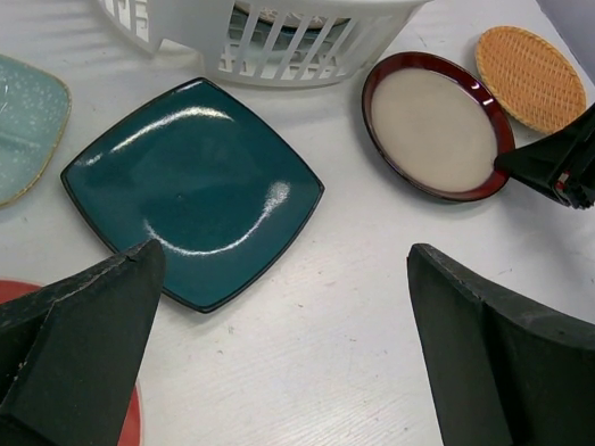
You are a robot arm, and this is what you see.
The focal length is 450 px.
<question>From the fingertips, how far forward (along the gripper axis) is the dark teal square plate seen at (190, 174)? (in cm) Leave out the unit.</question>
<answer>19.0</answer>
<question>Sideways distance, fingertips to the pale mint plate seen at (6, 107)? (in cm) Leave out the unit. Use signs: + is right.</question>
<answer>-24.8</answer>
<question>how much left or right till im lined up with the dark teal square plate seen at (190, 174)
(in cm) Leave out the unit. Positive means right.</question>
<answer>-9.4</answer>
<question>Depth reading at the pale mint plate seen at (6, 107)? (in cm) Leave out the unit.</question>
<answer>37.9</answer>
